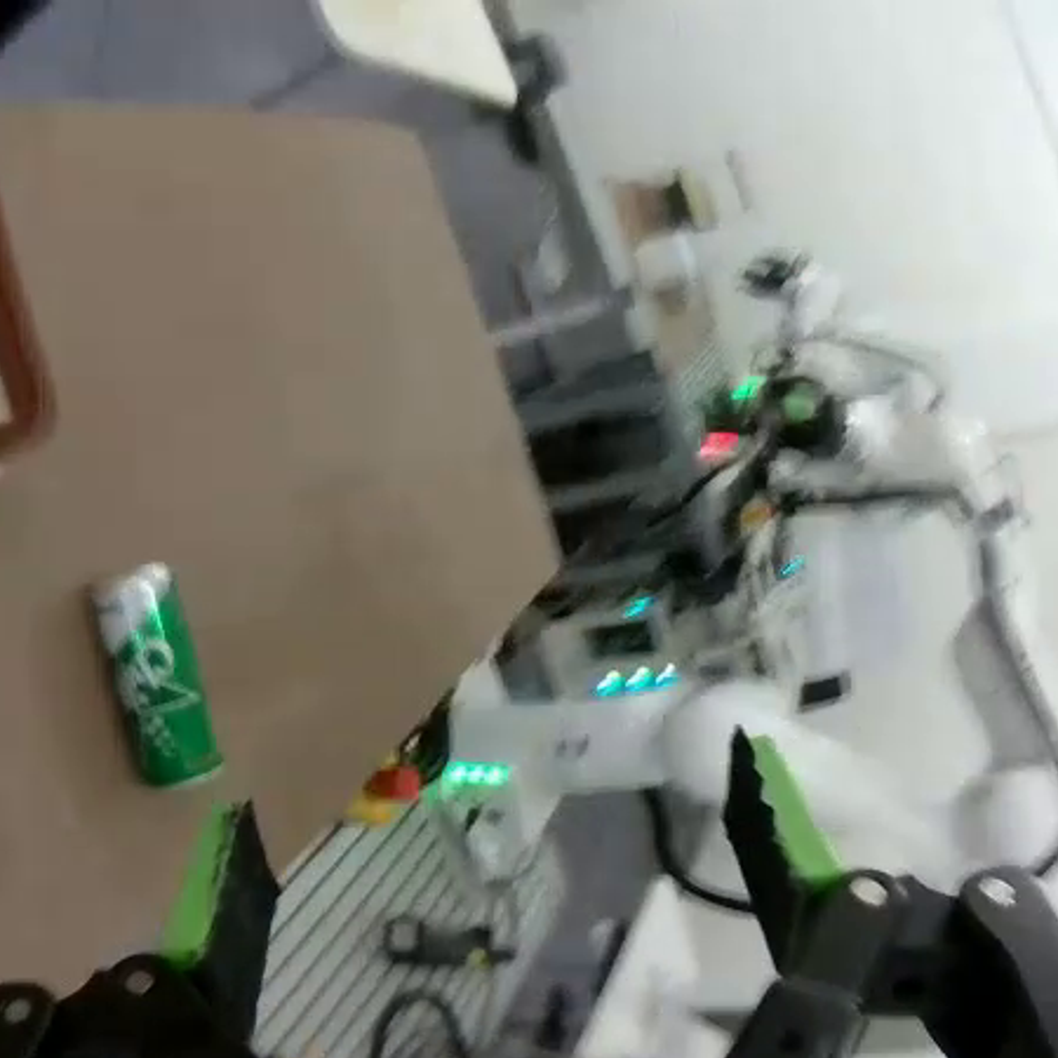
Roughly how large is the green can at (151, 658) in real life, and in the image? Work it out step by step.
Real span ~ 13.2 cm
Edge pixels: (129, 574), (185, 783)
Span in the image = sqrt((185 - 129)**2 + (783 - 574)**2) = 216 px
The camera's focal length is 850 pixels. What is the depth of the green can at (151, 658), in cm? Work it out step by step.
Distance = focal length * real span / span in the image = 850 * 13.2 / 216 = 51.9 cm
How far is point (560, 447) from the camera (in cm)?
324.6
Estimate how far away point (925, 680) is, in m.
3.525
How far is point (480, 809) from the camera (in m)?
1.028
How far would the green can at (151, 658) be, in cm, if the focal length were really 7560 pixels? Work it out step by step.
Distance = focal length * real span / span in the image = 7560 * 13.2 / 216 = 462.0 cm
